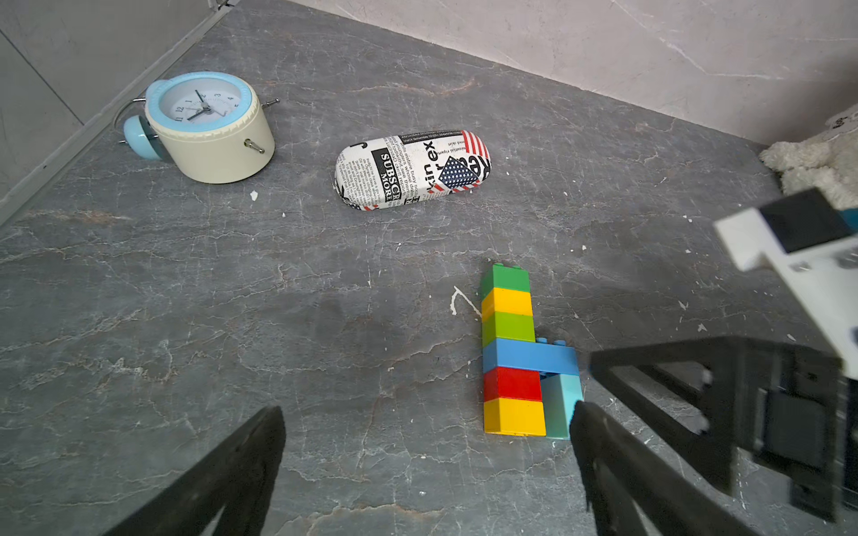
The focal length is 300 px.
**Question:** Can you confirm the jaws are lined up with the blue brick seen at (514, 354) to within 2 inches?
**Answer:** No.

**Question:** How far off are the gripper fingertips from the yellow brick seen at (514, 417) (inches)? Answer in a sentence.
**Answer:** That's about 5.0 inches.

**Question:** Please give the three-axis offset from the jaws to the alarm clock seen at (203, 125). [inches] Answer in a sentence.
**Answer:** The fingertips need to go 6.9 inches to the left, 2.7 inches up and 7.5 inches forward.

**Question:** Which side of the fingers is the green brick seen at (505, 324) on, and how far over (inches)? Answer in a sentence.
**Answer:** It's 2.3 inches to the right.

**Question:** From the tips of the fingers, how far forward along the approach axis is the green brick seen at (505, 324) (inches)? Tell me briefly.
**Answer:** Approximately 4.7 inches.

**Question:** From the tips of the fingers, how far forward along the approach axis is the blue brick seen at (514, 354) (inches)? Tell me briefly.
**Answer:** About 4.0 inches along the axis.

